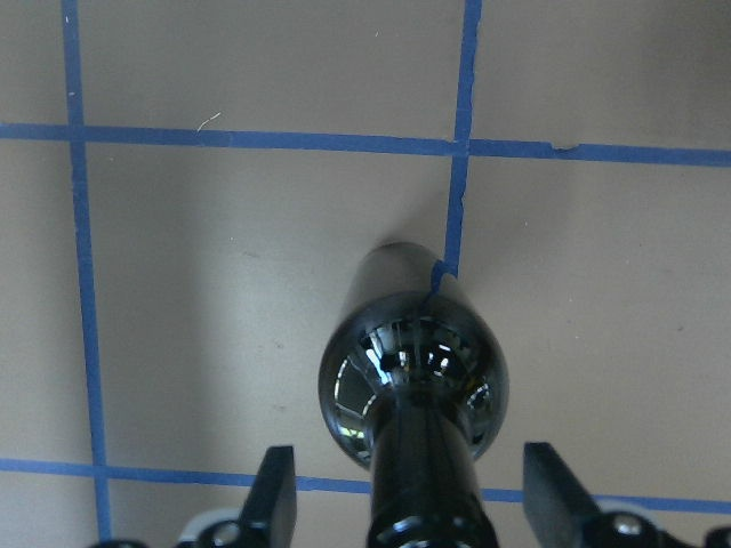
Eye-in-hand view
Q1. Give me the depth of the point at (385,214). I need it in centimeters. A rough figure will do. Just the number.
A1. 33

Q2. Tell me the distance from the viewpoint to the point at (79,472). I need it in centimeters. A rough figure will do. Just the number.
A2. 38

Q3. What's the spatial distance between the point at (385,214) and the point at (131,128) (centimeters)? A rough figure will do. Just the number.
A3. 17

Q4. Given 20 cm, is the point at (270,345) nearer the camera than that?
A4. No.

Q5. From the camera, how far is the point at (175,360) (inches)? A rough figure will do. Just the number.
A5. 14

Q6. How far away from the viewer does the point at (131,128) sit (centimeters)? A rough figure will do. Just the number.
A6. 33

